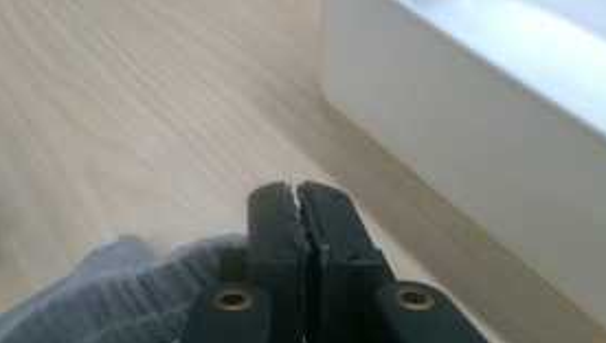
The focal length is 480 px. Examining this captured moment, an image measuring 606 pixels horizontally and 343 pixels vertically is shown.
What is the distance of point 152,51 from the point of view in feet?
1.01

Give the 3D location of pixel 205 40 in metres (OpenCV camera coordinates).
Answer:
(-0.066, -0.087, 0.316)

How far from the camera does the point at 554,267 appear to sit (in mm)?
215

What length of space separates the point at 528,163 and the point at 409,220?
0.222 ft

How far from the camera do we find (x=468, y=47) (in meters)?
0.19

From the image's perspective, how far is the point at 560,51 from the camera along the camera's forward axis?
1.089ft

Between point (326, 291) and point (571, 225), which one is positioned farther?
point (571, 225)

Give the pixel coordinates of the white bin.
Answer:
(488, 124)

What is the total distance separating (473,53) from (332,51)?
8.6 centimetres

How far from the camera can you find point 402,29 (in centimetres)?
20.4

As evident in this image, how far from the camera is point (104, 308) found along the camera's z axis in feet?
0.62

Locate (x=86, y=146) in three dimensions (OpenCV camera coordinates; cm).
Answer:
(-12.2, -1.4, 25.7)

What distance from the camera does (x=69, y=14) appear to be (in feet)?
1.06

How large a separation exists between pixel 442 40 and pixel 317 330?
14.5 centimetres

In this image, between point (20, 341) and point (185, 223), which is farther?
point (185, 223)

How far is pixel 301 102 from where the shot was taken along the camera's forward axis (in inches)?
11.33

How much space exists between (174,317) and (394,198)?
0.409 ft

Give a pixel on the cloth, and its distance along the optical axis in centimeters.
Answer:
(104,297), 19.0 centimeters

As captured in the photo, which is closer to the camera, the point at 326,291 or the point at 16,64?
the point at 326,291
